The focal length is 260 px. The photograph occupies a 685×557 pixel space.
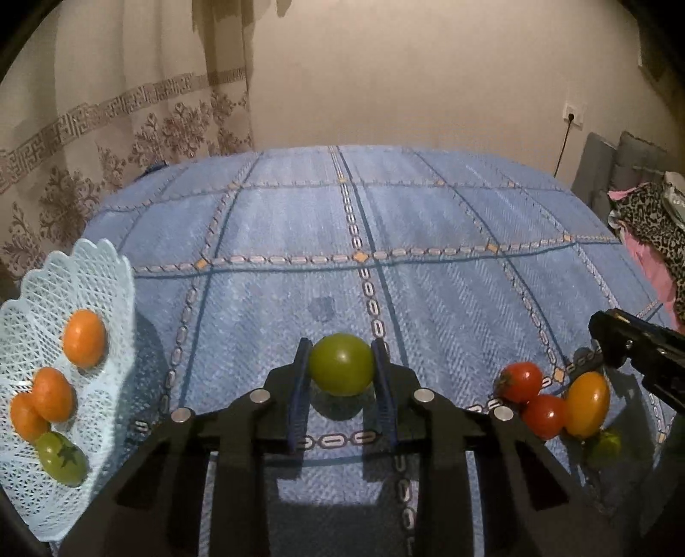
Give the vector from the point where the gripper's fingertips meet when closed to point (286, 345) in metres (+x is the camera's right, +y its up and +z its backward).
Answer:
(-0.031, -0.002, -0.019)

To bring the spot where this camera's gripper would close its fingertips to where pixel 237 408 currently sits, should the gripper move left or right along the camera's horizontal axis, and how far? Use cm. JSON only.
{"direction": "left", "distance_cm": 3.0}

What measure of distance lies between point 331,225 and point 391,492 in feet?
0.668

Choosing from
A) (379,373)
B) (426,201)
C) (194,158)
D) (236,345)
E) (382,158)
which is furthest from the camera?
(194,158)

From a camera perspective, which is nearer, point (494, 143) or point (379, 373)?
point (379, 373)

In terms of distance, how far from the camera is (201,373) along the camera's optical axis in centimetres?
13.1

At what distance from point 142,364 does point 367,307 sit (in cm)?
15.6

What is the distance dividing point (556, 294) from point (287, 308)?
0.228 meters

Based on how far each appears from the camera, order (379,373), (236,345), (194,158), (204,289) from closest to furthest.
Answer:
1. (379,373)
2. (236,345)
3. (204,289)
4. (194,158)

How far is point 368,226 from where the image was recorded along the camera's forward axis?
0.229m

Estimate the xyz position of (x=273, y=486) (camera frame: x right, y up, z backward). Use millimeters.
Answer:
(-31, -97, -94)

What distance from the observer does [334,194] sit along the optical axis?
0.267 meters

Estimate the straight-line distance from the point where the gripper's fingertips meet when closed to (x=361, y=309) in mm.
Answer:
45

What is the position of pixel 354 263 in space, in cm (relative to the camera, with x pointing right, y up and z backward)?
(1.1, 1.4, -19.8)

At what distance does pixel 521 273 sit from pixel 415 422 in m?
0.195

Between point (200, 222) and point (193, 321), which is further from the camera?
point (200, 222)

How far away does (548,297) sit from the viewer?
17.5 cm

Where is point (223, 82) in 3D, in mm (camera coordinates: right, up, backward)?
(-415, 710, -675)

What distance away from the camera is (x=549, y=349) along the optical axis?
143 millimetres

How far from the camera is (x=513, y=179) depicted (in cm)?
32.5

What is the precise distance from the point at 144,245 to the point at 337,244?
19.0cm

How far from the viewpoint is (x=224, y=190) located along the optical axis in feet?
0.889

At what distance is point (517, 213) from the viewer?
0.259 m

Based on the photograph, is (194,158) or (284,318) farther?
(194,158)

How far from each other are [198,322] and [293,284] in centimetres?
7.0

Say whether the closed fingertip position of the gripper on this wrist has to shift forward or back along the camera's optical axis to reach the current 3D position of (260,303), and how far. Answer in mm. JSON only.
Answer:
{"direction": "forward", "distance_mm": 38}

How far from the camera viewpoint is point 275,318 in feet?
0.531
